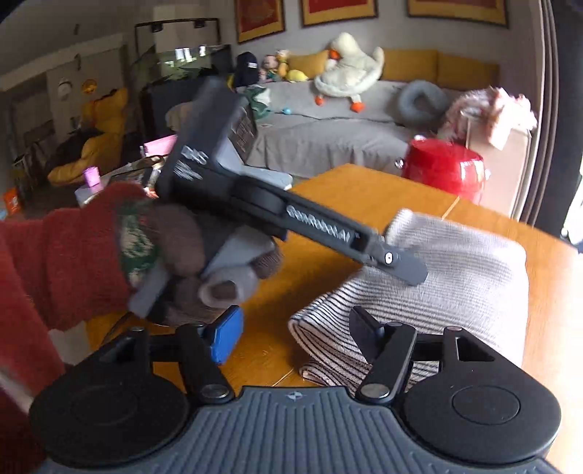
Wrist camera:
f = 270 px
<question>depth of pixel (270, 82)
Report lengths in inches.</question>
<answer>about 84.5 inches</answer>
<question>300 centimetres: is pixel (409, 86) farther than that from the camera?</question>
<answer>nope</answer>
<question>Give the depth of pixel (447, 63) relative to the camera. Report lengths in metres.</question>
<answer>about 1.212 metres</answer>
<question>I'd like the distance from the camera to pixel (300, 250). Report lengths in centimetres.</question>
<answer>about 35.7 centimetres</answer>
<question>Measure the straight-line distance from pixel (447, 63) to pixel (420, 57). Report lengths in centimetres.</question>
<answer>about 18.9 centimetres</answer>
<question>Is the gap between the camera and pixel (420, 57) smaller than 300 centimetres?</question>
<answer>yep</answer>
